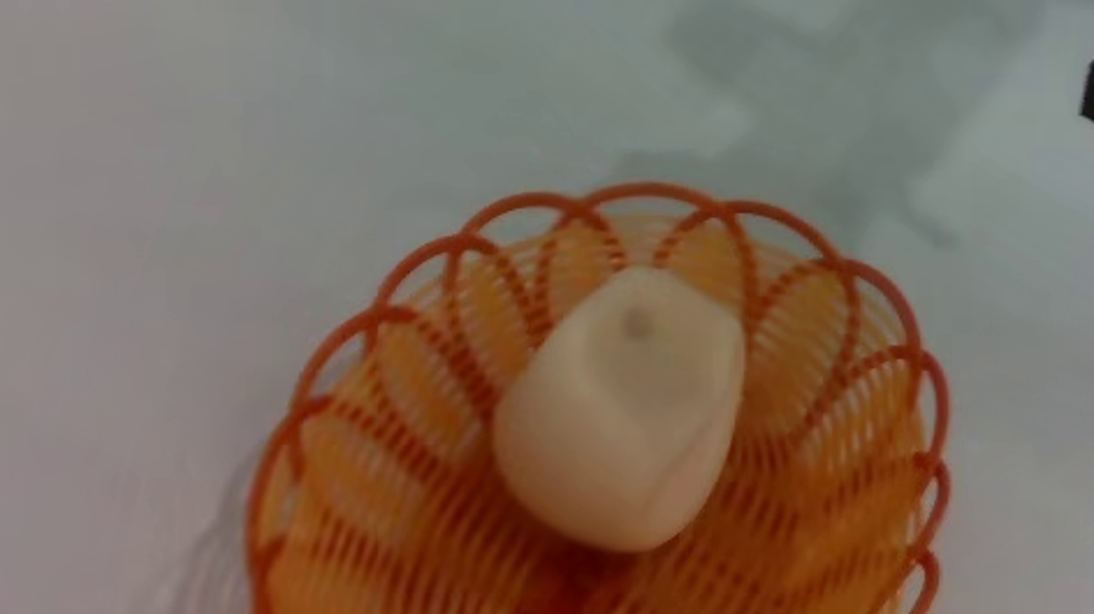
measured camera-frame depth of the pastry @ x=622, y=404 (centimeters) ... 30.8
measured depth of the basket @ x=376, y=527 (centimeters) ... 30.3
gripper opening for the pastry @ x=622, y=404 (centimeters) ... 4.9
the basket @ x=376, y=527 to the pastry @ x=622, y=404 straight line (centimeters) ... 5.8
